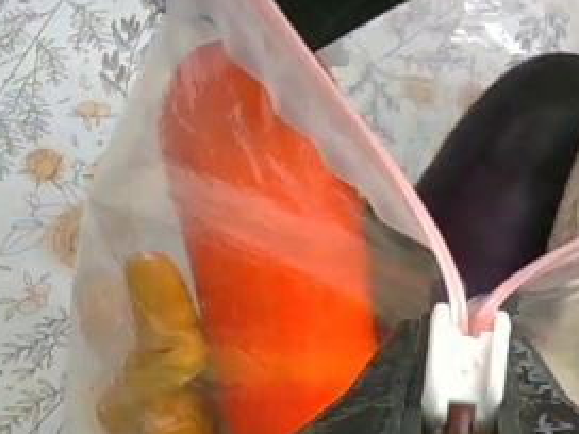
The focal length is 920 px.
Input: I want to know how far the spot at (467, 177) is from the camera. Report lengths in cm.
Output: 24.5 cm
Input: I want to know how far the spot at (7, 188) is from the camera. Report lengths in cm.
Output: 50.8 cm
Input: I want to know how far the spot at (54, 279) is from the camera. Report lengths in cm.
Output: 47.6 cm
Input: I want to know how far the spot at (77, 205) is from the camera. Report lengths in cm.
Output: 50.4 cm
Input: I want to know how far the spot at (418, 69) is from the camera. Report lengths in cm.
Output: 58.4 cm
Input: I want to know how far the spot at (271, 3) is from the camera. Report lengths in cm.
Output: 16.2 cm
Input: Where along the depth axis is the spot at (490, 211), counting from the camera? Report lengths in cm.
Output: 23.6 cm
